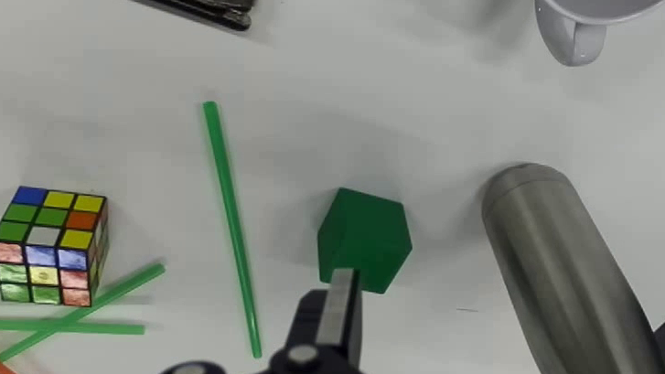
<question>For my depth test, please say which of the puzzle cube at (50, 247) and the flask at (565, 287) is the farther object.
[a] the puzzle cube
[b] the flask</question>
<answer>a</answer>
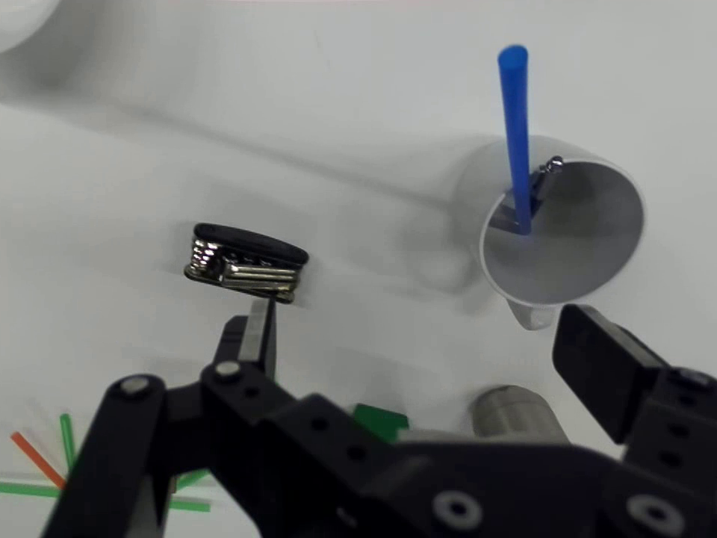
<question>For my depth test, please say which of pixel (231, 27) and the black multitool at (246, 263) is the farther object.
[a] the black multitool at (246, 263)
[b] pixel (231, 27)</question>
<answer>a</answer>
